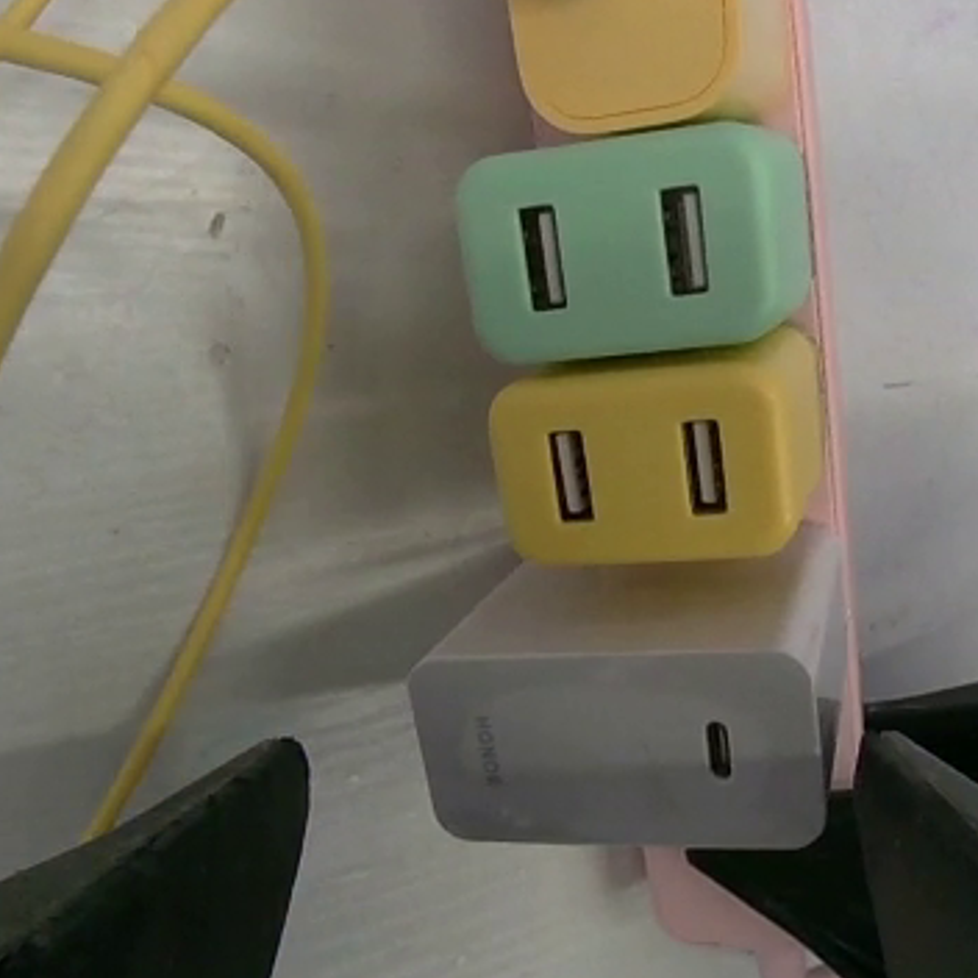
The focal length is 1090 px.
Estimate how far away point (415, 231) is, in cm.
17.9
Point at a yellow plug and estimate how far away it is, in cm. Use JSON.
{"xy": [670, 43], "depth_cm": 12.5}
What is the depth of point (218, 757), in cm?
17.3
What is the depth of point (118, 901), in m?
0.09
